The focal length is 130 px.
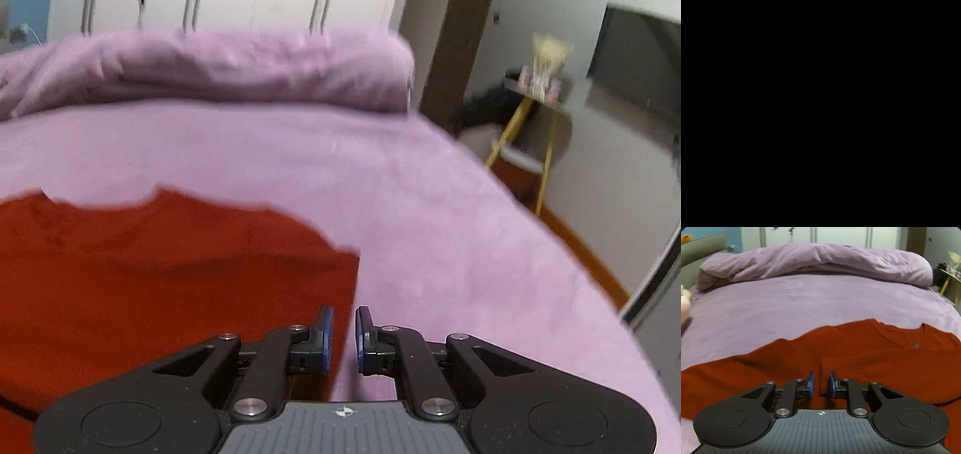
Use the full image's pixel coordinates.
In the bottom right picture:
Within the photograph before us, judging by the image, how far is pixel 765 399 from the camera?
0.232 feet

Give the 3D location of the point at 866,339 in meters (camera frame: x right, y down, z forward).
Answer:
(0.083, -0.006, 0.236)

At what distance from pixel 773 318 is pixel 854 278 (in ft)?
1.434

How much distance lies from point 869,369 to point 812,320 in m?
0.172

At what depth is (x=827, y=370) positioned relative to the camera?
17.4 cm

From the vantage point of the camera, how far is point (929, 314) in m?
0.343

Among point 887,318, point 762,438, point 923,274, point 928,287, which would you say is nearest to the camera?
point 762,438

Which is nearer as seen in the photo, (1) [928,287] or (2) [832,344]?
(2) [832,344]

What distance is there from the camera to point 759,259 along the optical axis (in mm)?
558

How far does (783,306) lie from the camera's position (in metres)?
0.346

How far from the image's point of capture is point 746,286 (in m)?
0.518

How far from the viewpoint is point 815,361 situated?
204 millimetres

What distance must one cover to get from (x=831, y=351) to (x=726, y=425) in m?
0.187

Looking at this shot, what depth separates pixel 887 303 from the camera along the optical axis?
37.1cm

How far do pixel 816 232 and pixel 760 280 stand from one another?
1.483 metres

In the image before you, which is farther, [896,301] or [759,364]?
[896,301]

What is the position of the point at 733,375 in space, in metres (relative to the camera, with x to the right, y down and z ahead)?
(-0.146, 0.055, 0.176)

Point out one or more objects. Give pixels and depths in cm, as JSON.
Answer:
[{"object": "lilac bedspread", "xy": [803, 305], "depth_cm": 34.7}, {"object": "heaped duvet", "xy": [821, 261], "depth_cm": 55.6}, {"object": "ribbed sleeve cuff", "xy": [843, 367], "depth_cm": 17.6}, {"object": "rust-red knit sweater", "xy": [856, 352], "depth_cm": 21.3}]
